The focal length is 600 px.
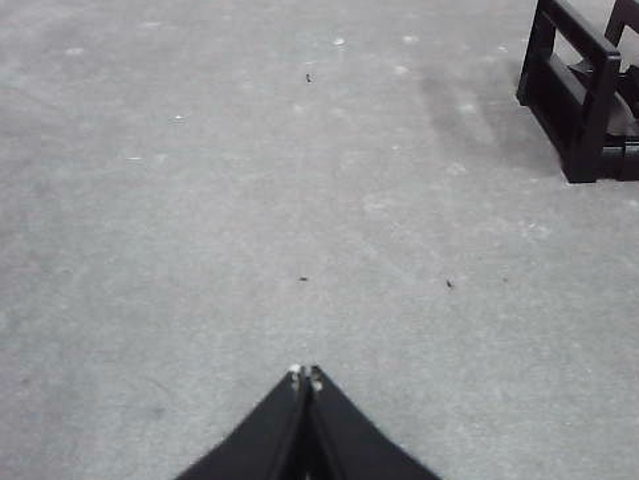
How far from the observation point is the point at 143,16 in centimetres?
62.7

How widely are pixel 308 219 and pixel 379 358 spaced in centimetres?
11.0

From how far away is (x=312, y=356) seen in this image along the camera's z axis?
0.880 feet

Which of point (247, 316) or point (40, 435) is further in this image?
point (247, 316)

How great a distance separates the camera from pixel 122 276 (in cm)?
30.8

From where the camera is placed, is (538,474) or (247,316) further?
(247,316)

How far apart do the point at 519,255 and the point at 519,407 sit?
102 millimetres

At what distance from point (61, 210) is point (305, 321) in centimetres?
17.0

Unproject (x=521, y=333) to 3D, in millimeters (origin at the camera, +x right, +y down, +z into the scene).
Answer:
(94, 44, 281)

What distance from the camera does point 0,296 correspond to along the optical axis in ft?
0.968

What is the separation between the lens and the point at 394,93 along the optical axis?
0.484 meters

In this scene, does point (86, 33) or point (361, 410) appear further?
point (86, 33)

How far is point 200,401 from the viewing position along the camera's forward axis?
248mm

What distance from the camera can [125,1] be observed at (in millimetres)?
664

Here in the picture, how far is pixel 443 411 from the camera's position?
0.247 metres

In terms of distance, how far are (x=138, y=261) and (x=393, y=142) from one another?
0.198 metres

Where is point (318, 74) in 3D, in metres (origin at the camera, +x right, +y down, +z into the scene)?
(-0.001, -0.138, 0.511)
